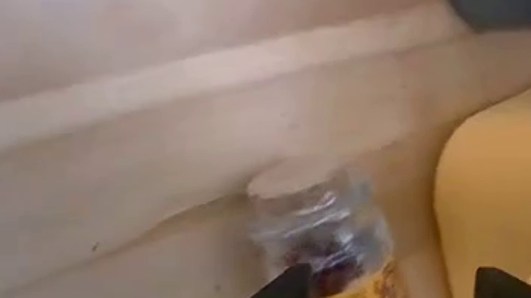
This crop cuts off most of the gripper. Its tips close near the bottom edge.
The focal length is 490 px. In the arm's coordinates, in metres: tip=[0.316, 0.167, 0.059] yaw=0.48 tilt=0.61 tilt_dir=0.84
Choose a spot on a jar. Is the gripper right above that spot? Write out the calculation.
Jar: at (321, 229)
Going straight down, the gripper lands at: (305, 258)
Offset right in the image ~ 0.004 m
Offset up in the image ~ 0.008 m
Image right, in the arm's axes = (cos(yaw), sin(yaw)) = (cos(0.48), sin(0.48)) = (0.887, 0.462)
Image up, in the arm's axes = (-sin(yaw), cos(yaw)) = (-0.462, 0.887)
Move = offset right * image right + offset up * image up = 0.004 * (0.887, 0.462) + 0.008 * (-0.462, 0.887) = (0.000, 0.009) m
Goal = tip + move = (0.316, 0.167) + (0.000, 0.009) = (0.316, 0.176) m
Length of the move = sqrt(0.000**2 + 0.009**2) = 0.009 m
Lined up (within 0.02 m)? 0.009 < 0.02, so yes
